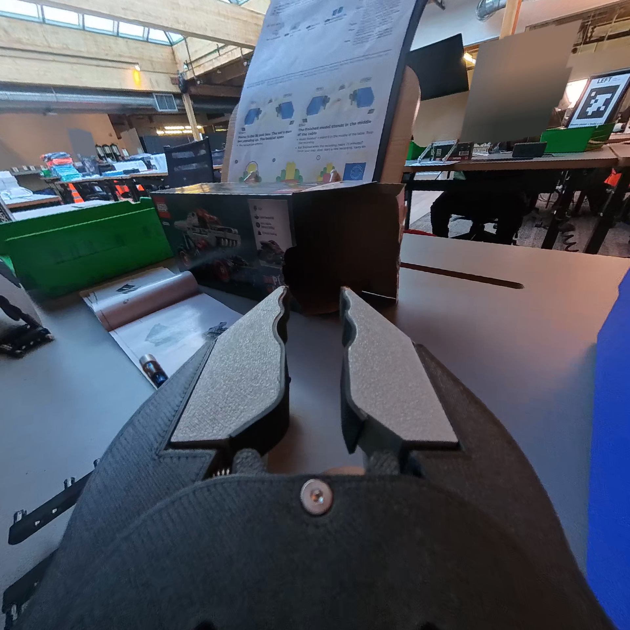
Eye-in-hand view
Prompt: Please give distance of the spot at pixel (546, 151) from the open booklet near (163, 317). Give it in cm.
Response: 190.3

Prompt: Please give distance of the table near (477, 324) from the spot at pixel (241, 169). Give it in cm.
Response: 44.9

Prompt: Please give distance of the spot at pixel (185, 247) from the spot at pixel (156, 448). Give it in cm.
Response: 40.1

Prompt: Please give distance of the spot at pixel (233, 33) from the spot at pixel (472, 429). Give it in cm.
Response: 744.7

Prompt: Find the distance between the open booklet near (163, 317) and the camera. Give it in cm.
Response: 35.3

